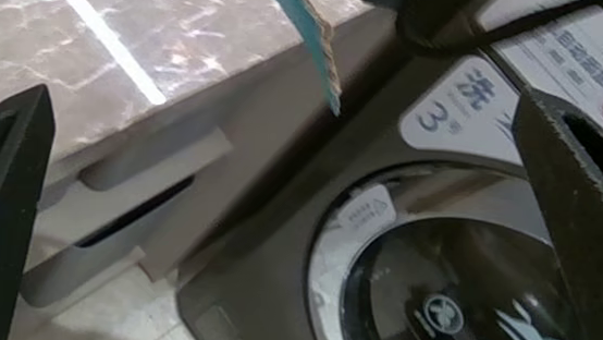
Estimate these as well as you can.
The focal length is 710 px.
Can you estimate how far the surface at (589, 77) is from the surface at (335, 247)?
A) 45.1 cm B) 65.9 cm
A
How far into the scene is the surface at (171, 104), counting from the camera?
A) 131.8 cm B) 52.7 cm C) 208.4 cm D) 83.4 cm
B
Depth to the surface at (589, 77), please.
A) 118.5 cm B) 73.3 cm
B
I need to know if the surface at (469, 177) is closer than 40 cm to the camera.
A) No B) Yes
A
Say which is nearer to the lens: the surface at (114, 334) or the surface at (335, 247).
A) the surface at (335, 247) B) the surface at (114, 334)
A
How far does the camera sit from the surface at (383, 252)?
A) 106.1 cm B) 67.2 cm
A
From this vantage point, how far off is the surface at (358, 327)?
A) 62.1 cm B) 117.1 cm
B
